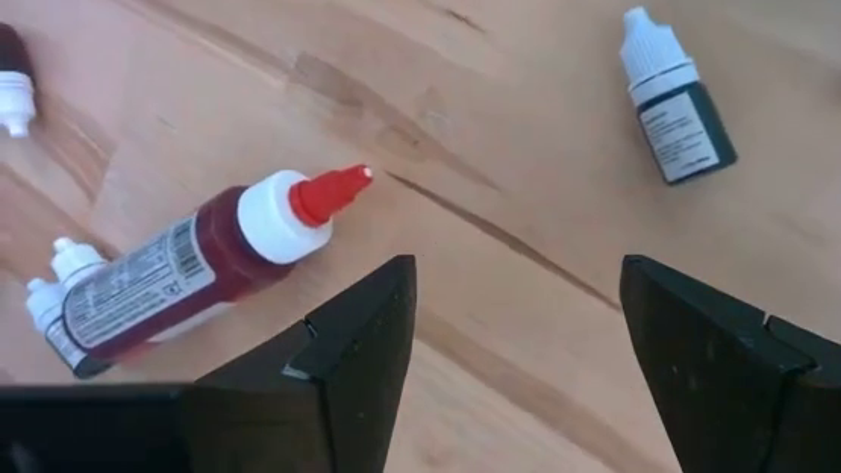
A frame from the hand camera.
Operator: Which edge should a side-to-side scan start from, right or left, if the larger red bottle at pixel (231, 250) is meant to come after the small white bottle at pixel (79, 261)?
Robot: left
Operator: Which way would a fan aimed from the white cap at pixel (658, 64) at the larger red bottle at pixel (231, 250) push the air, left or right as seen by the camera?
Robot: left
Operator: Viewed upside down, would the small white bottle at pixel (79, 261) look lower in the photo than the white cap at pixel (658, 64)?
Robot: no
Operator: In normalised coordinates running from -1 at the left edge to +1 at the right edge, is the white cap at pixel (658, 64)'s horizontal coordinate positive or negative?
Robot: positive
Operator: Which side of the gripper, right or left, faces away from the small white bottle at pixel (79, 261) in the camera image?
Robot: right
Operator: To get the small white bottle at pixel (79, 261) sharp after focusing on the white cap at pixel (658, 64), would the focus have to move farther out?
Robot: yes
